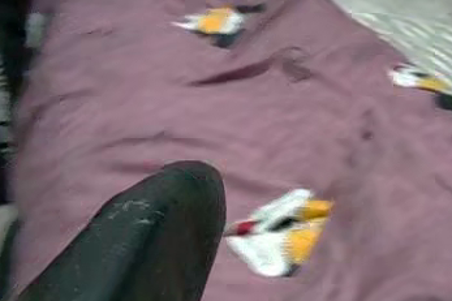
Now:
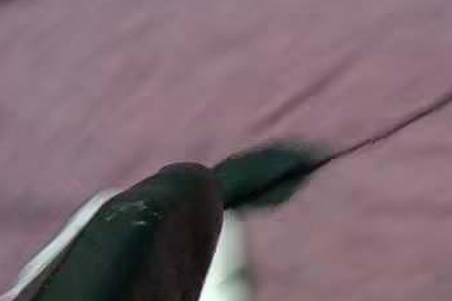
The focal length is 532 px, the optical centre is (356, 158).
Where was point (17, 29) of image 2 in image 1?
[214, 101]
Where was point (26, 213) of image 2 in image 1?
[250, 188]
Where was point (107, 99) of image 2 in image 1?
[282, 150]
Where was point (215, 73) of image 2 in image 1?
[342, 154]
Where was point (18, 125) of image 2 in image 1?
[232, 149]
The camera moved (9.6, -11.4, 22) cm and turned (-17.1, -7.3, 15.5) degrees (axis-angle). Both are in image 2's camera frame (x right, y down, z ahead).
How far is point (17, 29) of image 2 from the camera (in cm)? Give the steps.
In image 1: (214, 101)
Lens distortion: small
Corrected for the turn = (214, 101) rotated by (17.1, 7.3, -15.5) degrees = (245, -30)
Disparity in x = 245 - 17 = 228 px
Pixels from centre = 245 - 356 = -111 px
Depth = (focal length · move right - pixels from centre · move ahead) / disparity = (532 · 9.6 - (-111) · 22) / 228 = (5107.2 - (-2442)) / 228 = 7549.2 / 228 = 33.1 cm
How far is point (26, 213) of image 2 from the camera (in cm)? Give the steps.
In image 1: (250, 188)
Lens distortion: small
Corrected for the turn = (250, 188) rotated by (17.1, 7.3, -15.5) degrees = (308, 48)
Disparity in x = 308 - 26 = 282 px
Pixels from centre = 308 - 356 = -48 px
Depth = (focal length · move right - pixels from centre · move ahead) / disparity = (532 · 9.6 - (-48) · 22) / 282 = (5107.2 - (-1056)) / 282 = 6163.2 / 282 = 21.9 cm
